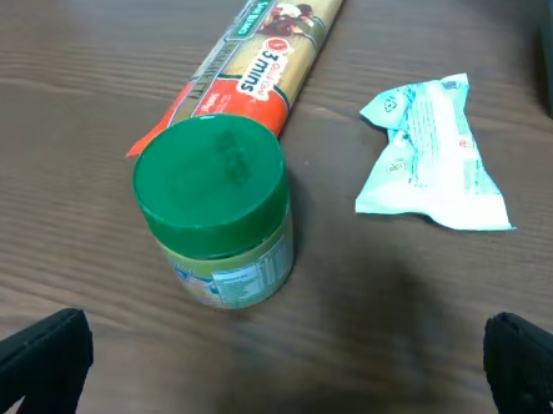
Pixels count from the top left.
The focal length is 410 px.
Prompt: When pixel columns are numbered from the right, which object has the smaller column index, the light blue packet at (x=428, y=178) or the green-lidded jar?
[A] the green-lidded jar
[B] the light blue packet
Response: B

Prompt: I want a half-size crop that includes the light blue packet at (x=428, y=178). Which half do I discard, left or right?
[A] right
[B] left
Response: B

